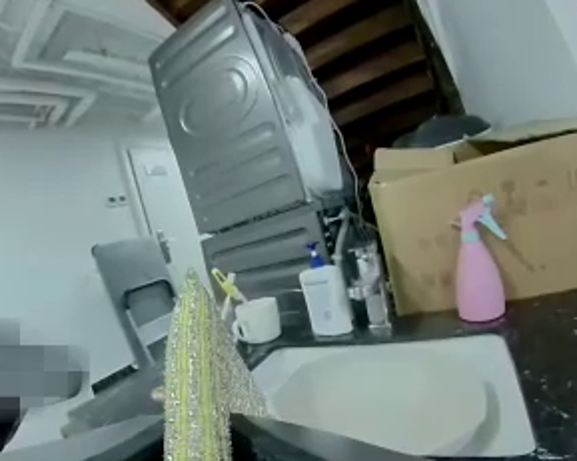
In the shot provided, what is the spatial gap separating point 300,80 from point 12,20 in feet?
6.066

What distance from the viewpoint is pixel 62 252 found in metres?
1.817

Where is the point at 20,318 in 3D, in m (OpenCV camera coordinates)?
(-1.713, 0.552, 1.414)

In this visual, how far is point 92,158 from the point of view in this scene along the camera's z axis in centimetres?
227.2

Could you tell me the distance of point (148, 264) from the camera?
2.307 metres

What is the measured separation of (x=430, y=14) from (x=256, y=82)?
1.844 m

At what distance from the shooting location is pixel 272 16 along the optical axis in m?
1.758

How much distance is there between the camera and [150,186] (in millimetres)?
2775

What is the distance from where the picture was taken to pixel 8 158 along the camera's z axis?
5.265 feet

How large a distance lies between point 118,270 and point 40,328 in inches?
28.34

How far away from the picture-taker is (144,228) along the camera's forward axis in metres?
2.570

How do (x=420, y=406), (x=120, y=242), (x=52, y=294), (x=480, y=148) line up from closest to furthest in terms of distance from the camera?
(x=420, y=406) < (x=480, y=148) < (x=52, y=294) < (x=120, y=242)

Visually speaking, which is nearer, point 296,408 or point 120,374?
point 296,408

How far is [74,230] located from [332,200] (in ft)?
6.490

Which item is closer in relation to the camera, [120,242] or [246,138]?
[246,138]

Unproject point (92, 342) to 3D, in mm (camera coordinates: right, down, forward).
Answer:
(-1413, 820, 1808)

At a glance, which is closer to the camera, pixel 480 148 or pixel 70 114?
pixel 480 148

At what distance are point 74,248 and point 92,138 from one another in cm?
107.5

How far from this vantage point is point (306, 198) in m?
0.980

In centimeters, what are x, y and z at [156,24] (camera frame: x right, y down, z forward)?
(-79.1, -139.2, 168.8)

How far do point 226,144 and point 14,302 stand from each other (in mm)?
1748

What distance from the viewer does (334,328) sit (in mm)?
620

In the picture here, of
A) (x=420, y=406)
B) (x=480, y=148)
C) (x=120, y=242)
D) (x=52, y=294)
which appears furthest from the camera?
(x=120, y=242)
